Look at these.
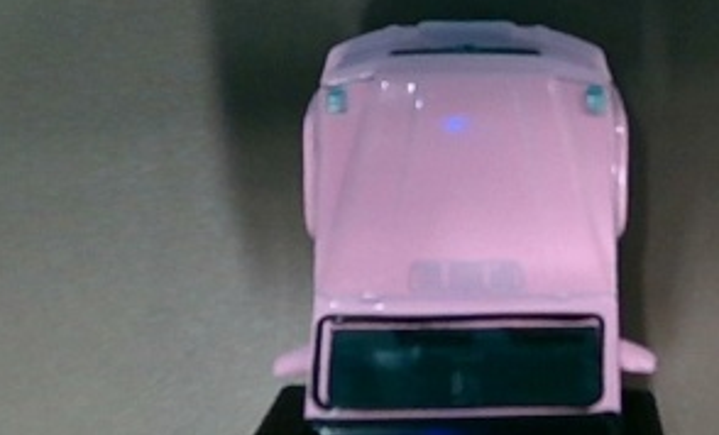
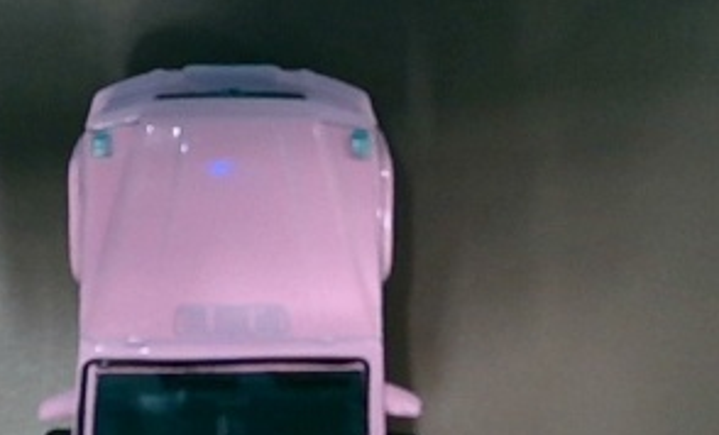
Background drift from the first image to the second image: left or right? Left.
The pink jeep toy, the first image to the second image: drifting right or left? Left.
